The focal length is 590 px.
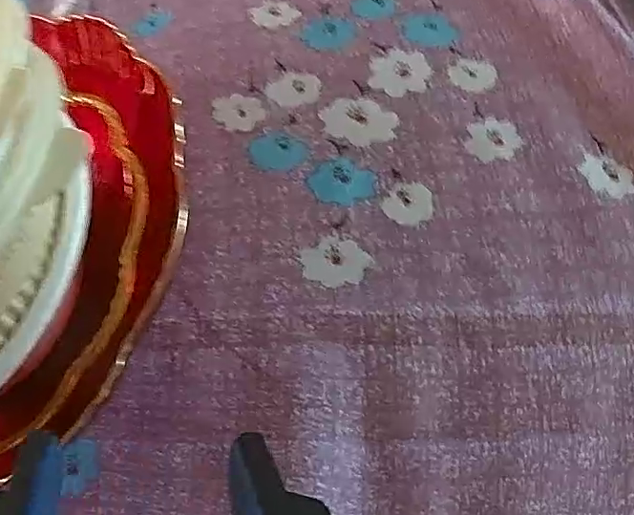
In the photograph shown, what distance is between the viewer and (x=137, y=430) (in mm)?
177

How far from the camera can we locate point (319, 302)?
0.189 m

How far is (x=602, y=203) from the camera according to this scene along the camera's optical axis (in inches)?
7.38

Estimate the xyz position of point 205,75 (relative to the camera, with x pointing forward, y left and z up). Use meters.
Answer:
(0.239, 0.044, 0.078)

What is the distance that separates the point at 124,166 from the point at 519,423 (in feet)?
0.486

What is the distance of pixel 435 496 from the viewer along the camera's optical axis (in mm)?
157

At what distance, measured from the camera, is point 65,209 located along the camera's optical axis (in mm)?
149

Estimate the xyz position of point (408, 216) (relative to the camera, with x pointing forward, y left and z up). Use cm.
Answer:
(19.7, -3.1, 1.4)

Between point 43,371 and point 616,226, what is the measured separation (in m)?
0.192

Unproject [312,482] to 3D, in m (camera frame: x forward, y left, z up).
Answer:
(0.163, -0.001, -0.065)

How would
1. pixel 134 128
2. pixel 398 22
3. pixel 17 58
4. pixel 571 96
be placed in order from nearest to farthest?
pixel 17 58 → pixel 134 128 → pixel 571 96 → pixel 398 22

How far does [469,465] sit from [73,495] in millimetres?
126

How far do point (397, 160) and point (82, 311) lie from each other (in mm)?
119

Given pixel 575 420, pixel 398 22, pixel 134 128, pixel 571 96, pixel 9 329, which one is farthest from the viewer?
pixel 398 22

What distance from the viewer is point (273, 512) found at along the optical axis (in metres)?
0.091

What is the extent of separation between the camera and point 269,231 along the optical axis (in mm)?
203

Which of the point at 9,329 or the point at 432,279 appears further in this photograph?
the point at 432,279

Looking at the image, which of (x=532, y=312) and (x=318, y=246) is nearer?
(x=532, y=312)

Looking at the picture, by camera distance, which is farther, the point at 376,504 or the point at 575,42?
the point at 575,42

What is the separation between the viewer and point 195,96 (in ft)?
0.772

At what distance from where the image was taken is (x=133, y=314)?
154 millimetres

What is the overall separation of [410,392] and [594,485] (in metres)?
0.066

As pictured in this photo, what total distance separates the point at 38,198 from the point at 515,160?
6.18 inches
